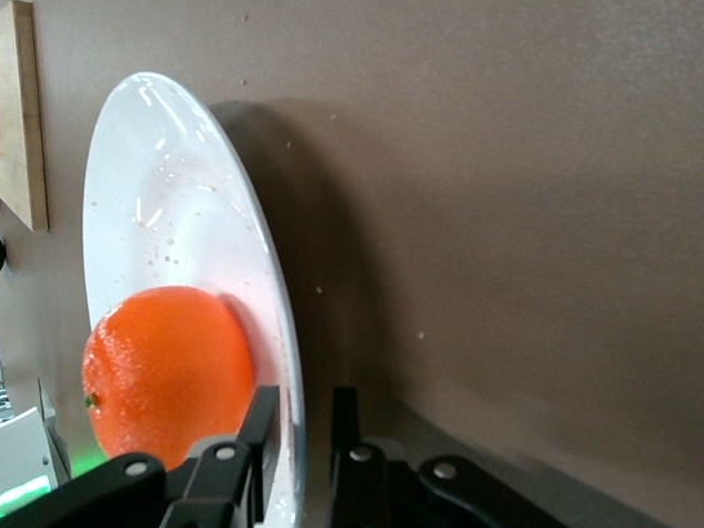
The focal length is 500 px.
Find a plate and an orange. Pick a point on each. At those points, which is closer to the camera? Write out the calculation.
Plate: at (172, 212), depth ≈ 25.9 cm
Orange: at (165, 364), depth ≈ 18.5 cm
Depths: 18.5 < 25.9
Answer: orange
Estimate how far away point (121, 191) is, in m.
0.268
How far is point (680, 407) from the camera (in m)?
0.097
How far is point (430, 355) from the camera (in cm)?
14.5
